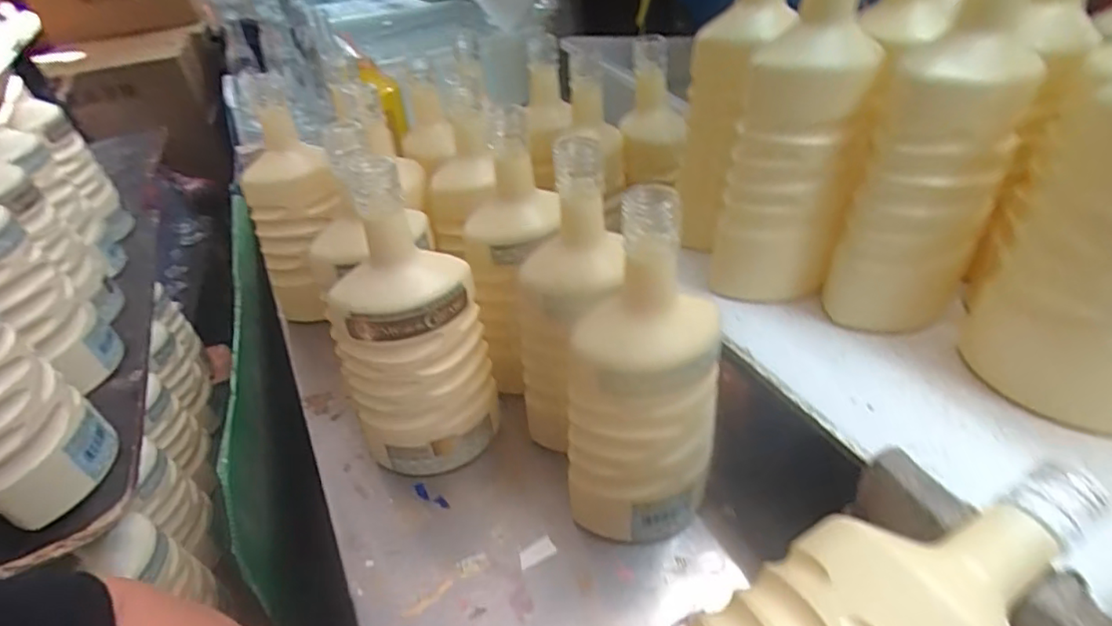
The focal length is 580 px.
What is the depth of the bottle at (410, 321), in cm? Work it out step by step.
Edges: (357, 126), (435, 476)
Physical span ~ 27.5 cm
Apparent span = sqrt((435 - 357)**2 + (476 - 126)**2) = 359 px
Depth = focal length * physical span / apparent span = 580 * 27.5 / 359 = 44.4 cm
